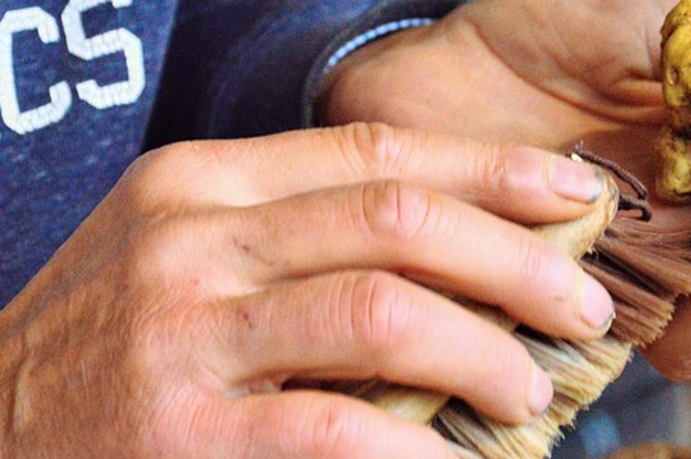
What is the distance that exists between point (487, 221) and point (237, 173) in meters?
0.14

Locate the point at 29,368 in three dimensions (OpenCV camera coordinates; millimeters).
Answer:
(-170, 76, 763)

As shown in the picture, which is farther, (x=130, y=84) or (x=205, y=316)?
(x=130, y=84)

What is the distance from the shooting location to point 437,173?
75 centimetres

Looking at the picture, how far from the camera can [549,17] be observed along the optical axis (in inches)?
43.1

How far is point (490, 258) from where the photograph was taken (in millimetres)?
717

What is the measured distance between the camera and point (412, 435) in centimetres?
72

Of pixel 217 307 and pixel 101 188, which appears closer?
pixel 217 307

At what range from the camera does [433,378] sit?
0.71 meters

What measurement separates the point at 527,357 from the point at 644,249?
0.17 meters

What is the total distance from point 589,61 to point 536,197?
36 centimetres

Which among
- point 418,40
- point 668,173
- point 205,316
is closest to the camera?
point 205,316

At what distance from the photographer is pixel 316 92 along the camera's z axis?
1152mm

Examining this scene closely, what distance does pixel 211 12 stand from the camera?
1.35m

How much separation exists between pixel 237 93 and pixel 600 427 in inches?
34.5

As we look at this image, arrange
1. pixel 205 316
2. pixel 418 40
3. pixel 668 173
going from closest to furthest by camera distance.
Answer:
1. pixel 205 316
2. pixel 668 173
3. pixel 418 40

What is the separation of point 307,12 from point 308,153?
0.51 metres

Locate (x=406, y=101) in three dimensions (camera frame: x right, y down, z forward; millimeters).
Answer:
(51, -105, 1145)

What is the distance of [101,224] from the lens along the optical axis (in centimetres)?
78

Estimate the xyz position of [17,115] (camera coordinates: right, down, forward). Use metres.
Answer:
(-0.26, -0.09, 1.13)

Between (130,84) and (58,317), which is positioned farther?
(130,84)

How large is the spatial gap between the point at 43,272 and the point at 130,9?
1.39 ft

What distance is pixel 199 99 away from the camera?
130 cm
